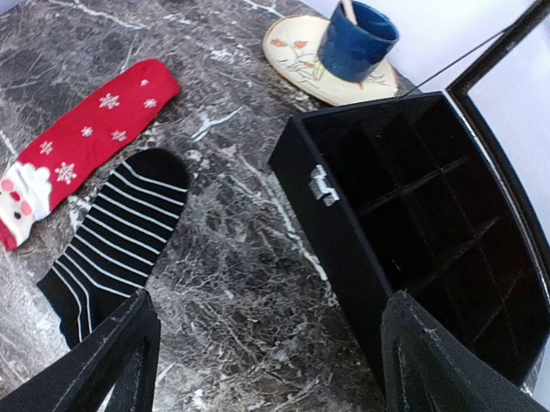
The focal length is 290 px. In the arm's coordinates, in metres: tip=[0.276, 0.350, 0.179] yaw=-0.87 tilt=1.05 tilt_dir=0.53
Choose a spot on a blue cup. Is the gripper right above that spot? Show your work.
Blue cup: pixel (352, 49)
Going straight down, the gripper lands at: (213, 322)
Offset right in the picture ~ 0.130 m
Offset up in the picture ~ 0.298 m
Picture right, in the arm's axes = (cos(yaw), sin(yaw)) = (cos(-0.87), sin(-0.87)) = (0.645, -0.764)
Picture up, in the arm's axes = (-sin(yaw), cos(yaw)) = (0.764, 0.645)
Move = offset right * picture right + offset up * picture up = 0.130 * (0.645, -0.764) + 0.298 * (0.764, 0.645) = (0.312, 0.093) m
Goal = tip + move = (0.276, 0.350) + (0.312, 0.093) = (0.588, 0.443) m
Length of the move = sqrt(0.312**2 + 0.093**2) = 0.326 m
Lined up (within 0.02 m)? 0.326 >= 0.02, so no
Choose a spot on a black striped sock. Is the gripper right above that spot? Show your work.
Black striped sock: pixel (115, 248)
Going straight down, the gripper lands at: (213, 322)
Offset right in the picture ~ -0.090 m
Offset up in the picture ~ 0.053 m
Picture right, in the arm's axes = (cos(yaw), sin(yaw)) = (cos(-0.87), sin(-0.87)) = (0.645, -0.764)
Picture up, in the arm's axes = (-sin(yaw), cos(yaw)) = (0.764, 0.645)
Move = offset right * picture right + offset up * picture up = -0.090 * (0.645, -0.764) + 0.053 * (0.764, 0.645) = (-0.018, 0.103) m
Goal = tip + move = (0.276, 0.350) + (-0.018, 0.103) = (0.258, 0.453) m
Length of the move = sqrt((-0.018)**2 + 0.103**2) = 0.105 m
Lined up (within 0.02 m)? 0.105 >= 0.02, so no
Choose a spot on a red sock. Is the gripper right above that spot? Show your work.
Red sock: pixel (56, 163)
Going straight down, the gripper lands at: (213, 322)
Offset right in the picture ~ -0.169 m
Offset up in the picture ~ 0.127 m
Picture right, in the arm's axes = (cos(yaw), sin(yaw)) = (cos(-0.87), sin(-0.87)) = (0.645, -0.764)
Picture up, in the arm's axes = (-sin(yaw), cos(yaw)) = (0.764, 0.645)
Move = offset right * picture right + offset up * picture up = -0.169 * (0.645, -0.764) + 0.127 * (0.764, 0.645) = (-0.012, 0.211) m
Goal = tip + move = (0.276, 0.350) + (-0.012, 0.211) = (0.264, 0.561) m
Length of the move = sqrt((-0.012)**2 + 0.211**2) = 0.211 m
Lined up (within 0.02 m)? 0.211 >= 0.02, so no
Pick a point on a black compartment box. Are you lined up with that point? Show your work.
Black compartment box: pixel (394, 192)
Going straight down, the gripper lands at: (213, 322)
Offset right in the picture ~ 0.148 m
Offset up in the picture ~ 0.110 m
Picture right, in the arm's axes = (cos(yaw), sin(yaw)) = (cos(-0.87), sin(-0.87)) = (0.645, -0.764)
Picture up, in the arm's axes = (-sin(yaw), cos(yaw)) = (0.764, 0.645)
Move = offset right * picture right + offset up * picture up = 0.148 * (0.645, -0.764) + 0.110 * (0.764, 0.645) = (0.179, -0.042) m
Goal = tip + move = (0.276, 0.350) + (0.179, -0.042) = (0.455, 0.308) m
Length of the move = sqrt(0.179**2 + (-0.042)**2) = 0.184 m
Lined up (within 0.02 m)? 0.184 >= 0.02, so no
